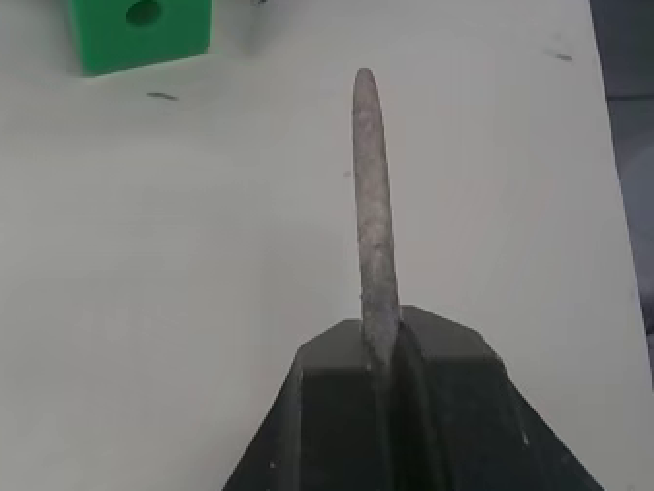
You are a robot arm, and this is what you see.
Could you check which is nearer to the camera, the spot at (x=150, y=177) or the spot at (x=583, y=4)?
the spot at (x=150, y=177)
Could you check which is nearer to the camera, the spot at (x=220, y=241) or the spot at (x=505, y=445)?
the spot at (x=505, y=445)
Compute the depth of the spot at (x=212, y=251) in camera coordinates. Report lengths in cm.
approx. 14.6 cm
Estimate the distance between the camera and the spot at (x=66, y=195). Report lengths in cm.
approx. 14.7 cm
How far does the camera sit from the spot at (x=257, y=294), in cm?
approx. 14.3 cm
